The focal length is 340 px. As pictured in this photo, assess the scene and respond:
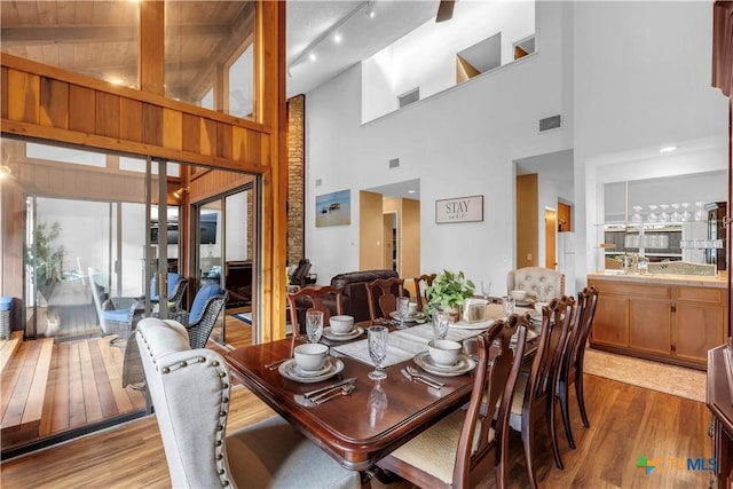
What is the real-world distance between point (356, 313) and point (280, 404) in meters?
2.81

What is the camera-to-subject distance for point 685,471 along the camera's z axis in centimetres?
191

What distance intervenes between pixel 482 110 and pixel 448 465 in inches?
217

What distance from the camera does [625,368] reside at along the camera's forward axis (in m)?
3.37

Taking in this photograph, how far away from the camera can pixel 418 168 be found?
649cm

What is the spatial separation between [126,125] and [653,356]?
17.1 feet

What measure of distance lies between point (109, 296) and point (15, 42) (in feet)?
5.64

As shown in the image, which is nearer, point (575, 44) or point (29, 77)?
point (29, 77)

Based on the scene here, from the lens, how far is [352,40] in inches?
266

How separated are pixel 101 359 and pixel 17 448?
0.75m

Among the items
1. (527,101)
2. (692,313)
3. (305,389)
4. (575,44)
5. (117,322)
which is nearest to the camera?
(305,389)

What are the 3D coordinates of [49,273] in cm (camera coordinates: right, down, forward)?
(-217, 20, 233)

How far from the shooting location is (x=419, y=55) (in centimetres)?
709

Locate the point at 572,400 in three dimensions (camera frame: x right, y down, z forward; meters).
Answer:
(1.70, 1.29, 2.81)

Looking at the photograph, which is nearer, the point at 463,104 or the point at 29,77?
the point at 29,77

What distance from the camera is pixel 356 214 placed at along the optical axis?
7.73 metres

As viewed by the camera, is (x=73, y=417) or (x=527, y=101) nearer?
(x=73, y=417)

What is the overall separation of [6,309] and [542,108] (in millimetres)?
6180

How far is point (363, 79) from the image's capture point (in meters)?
7.68

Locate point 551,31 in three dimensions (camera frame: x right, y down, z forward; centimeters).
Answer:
(262, -302, 482)

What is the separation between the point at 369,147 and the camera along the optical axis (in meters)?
7.45

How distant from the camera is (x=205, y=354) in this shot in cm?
90

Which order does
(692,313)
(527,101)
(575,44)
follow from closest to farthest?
(692,313) < (575,44) < (527,101)
